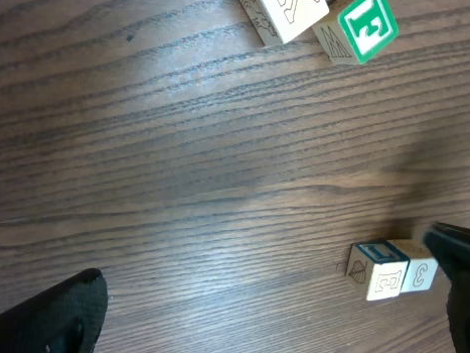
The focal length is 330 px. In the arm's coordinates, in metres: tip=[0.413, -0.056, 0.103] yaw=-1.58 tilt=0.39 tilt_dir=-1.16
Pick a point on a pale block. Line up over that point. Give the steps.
Pale block: at (423, 266)
Where the gripper would land: (205, 176)
Gap right in the image: about 0.154 m
Gap up in the image: about -0.079 m
Image right, in the arm's axes = (cos(yaw), sin(yaw)) = (cos(-1.58), sin(-1.58)) = (-0.009, -1.000)
Image up, in the arm's axes = (-sin(yaw), cos(yaw)) = (1.000, -0.009)
Move = gap right * image right + gap up * image up = 0.154 * (-0.009, -1.000) + (-0.079) * (1.000, -0.009) = (-0.080, -0.153) m
Target = tip + move = (0.413, -0.056) + (-0.080, -0.153) = (0.333, -0.209) m
Distance to move = sqrt((-0.080)^2 + (-0.153)^2) = 0.173 m
Already lined up (within 0.02 m)? 0.173 >= 0.02, so no
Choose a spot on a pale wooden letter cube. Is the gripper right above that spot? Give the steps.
Pale wooden letter cube: at (377, 263)
Where the gripper would land: (205, 176)
Gap right in the image: about 0.112 m
Gap up in the image: about -0.068 m
Image right, in the arm's axes = (cos(yaw), sin(yaw)) = (cos(-1.58), sin(-1.58)) = (-0.009, -1.000)
Image up, in the arm's axes = (-sin(yaw), cos(yaw)) = (1.000, -0.009)
Move = gap right * image right + gap up * image up = 0.112 * (-0.009, -1.000) + (-0.068) * (1.000, -0.009) = (-0.069, -0.111) m
Target = tip + move = (0.413, -0.056) + (-0.069, -0.111) = (0.344, -0.167) m
Distance to move = sqrt((-0.069)^2 + (-0.111)^2) = 0.131 m
Lined up (within 0.02 m)? 0.131 >= 0.02, so no
